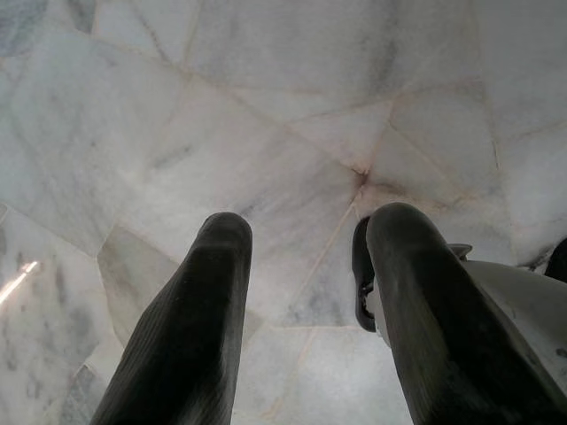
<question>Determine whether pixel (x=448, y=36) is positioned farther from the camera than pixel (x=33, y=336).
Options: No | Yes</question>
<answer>No</answer>
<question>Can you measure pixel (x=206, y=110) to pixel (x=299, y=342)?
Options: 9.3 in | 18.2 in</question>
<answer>18.2 in</answer>
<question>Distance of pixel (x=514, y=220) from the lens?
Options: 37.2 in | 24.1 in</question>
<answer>24.1 in</answer>
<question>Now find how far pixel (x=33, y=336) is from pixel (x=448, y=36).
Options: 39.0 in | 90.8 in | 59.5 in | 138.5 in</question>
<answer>39.0 in</answer>
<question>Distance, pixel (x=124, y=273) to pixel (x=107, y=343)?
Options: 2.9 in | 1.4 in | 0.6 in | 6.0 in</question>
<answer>6.0 in</answer>
